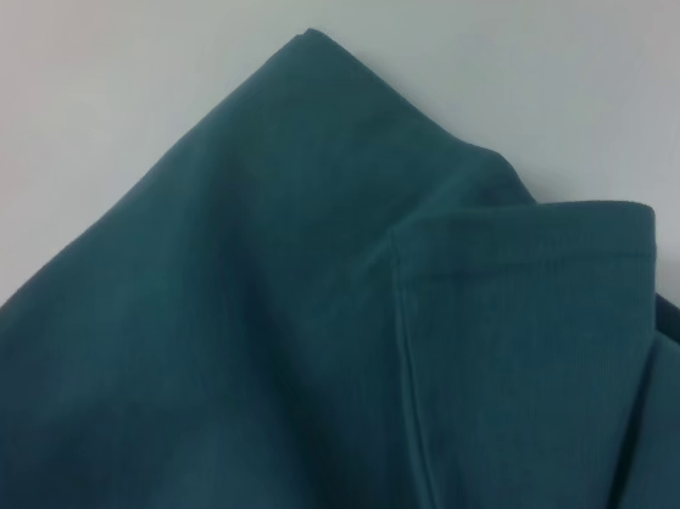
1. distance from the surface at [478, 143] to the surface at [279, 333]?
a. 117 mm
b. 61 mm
a
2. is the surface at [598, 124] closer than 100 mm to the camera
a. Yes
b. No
b
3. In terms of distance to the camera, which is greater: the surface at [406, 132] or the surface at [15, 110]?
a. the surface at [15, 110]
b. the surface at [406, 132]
a
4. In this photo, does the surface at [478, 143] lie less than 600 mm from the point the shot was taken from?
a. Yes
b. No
a
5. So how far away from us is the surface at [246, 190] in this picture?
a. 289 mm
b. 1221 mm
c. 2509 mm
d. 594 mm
a
